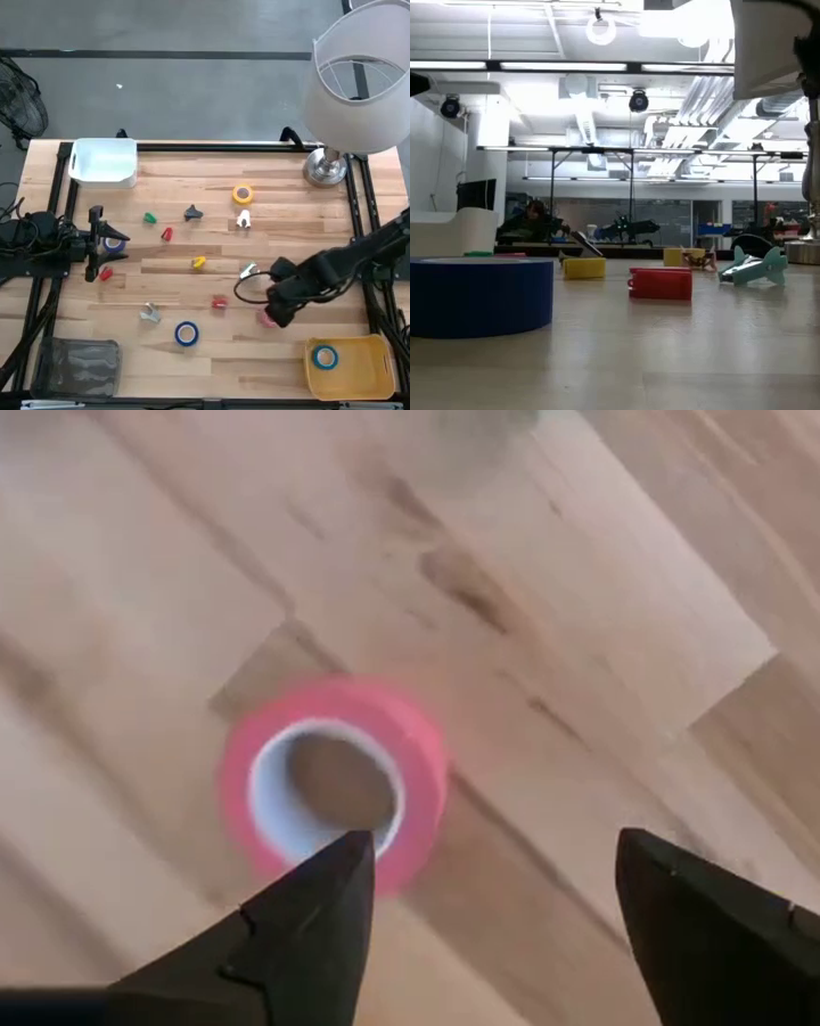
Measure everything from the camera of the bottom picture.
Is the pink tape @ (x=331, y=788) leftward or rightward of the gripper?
Left, as far as I can tell.
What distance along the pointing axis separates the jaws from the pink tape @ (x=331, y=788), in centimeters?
It's 7.3 cm.
